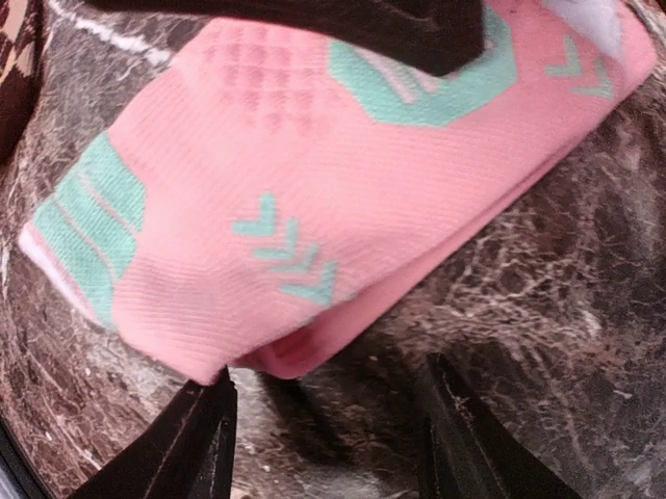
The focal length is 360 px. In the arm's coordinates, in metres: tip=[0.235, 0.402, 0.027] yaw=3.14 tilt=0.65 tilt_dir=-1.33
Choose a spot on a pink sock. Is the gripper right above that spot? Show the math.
Pink sock: pixel (292, 176)
Where the gripper would land: (338, 358)
Gap right in the picture ≈ -0.008 m
Gap up in the picture ≈ 0.047 m
Picture right, in the arm's axes = (cos(yaw), sin(yaw)) = (cos(3.14), sin(3.14)) = (-1.000, 0.002)
Picture up, in the arm's axes = (-sin(yaw), cos(yaw)) = (-0.002, -1.000)
Move = gap right × picture right + gap up × picture up = -0.008 × (-1.000, 0.002) + 0.047 × (-0.002, -1.000) = (0.008, -0.047) m
Goal = tip + move = (0.235, 0.402) + (0.008, -0.047) = (0.243, 0.355) m
Length of the move = √(0.008² + (-0.047)²) = 0.048 m
Lined up (within 0.02 m)? 0.048 ≥ 0.02, so no
